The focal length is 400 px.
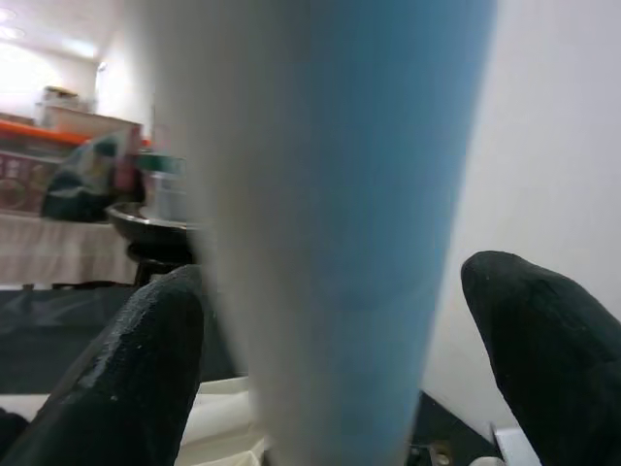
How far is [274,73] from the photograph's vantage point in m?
0.066

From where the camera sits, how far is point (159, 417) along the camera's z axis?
0.218 feet

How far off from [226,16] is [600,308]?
0.080m

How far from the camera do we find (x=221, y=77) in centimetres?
6.9

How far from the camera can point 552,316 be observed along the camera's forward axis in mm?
69

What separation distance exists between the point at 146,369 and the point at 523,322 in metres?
0.070

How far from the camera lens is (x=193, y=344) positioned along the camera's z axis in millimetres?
82

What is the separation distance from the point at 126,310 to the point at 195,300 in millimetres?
14

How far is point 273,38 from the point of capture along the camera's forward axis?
6.3cm

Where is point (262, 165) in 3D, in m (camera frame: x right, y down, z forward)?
(-0.009, -0.012, 0.072)

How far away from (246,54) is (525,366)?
3.02 inches

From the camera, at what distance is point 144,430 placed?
0.062 metres

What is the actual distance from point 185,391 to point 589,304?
76mm

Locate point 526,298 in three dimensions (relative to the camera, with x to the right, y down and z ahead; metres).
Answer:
(0.041, 0.013, 0.076)

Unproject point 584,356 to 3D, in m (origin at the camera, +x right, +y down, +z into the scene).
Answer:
(0.043, 0.020, 0.063)

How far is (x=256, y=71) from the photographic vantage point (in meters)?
0.066

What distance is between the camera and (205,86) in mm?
72

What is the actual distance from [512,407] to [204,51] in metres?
0.092
